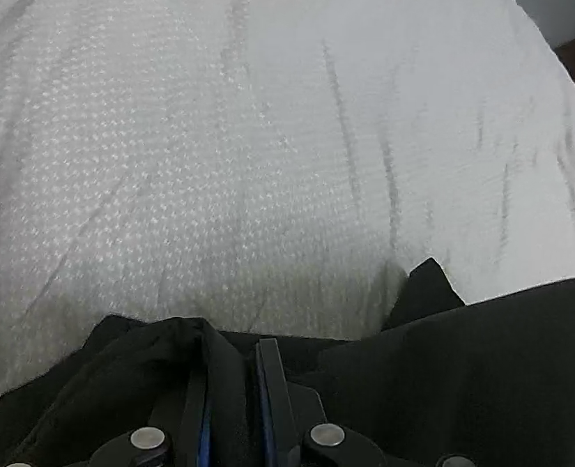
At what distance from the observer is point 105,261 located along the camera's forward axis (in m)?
0.188

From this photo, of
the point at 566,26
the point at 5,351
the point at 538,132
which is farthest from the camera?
the point at 566,26

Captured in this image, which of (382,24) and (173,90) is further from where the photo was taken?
(382,24)

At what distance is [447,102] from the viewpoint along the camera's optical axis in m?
0.381

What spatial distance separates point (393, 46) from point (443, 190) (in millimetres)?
135

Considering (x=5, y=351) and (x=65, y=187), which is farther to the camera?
(x=65, y=187)

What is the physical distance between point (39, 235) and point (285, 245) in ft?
0.440

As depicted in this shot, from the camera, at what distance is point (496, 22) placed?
0.512m

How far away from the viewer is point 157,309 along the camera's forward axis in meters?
0.197

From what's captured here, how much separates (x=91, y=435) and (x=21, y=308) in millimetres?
92

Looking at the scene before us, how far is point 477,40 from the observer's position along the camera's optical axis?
0.456 m

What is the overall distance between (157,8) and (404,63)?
222 mm

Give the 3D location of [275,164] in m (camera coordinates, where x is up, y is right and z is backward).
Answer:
(0.042, -0.007, -0.257)

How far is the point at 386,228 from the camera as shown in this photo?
29.7 cm

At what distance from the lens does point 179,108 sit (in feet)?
0.752

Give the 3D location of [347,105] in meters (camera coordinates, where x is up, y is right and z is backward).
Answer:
(0.093, 0.045, -0.303)

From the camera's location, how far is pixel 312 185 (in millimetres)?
269

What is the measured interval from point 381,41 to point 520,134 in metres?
0.243

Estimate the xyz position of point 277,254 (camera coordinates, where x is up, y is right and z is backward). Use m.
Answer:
(-0.012, -0.006, -0.241)

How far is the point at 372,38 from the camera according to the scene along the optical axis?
0.338m

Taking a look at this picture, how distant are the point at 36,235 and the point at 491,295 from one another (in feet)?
1.212

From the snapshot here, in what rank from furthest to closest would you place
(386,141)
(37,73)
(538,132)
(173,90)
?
(538,132)
(386,141)
(173,90)
(37,73)

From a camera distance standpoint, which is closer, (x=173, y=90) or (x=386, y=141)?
(x=173, y=90)
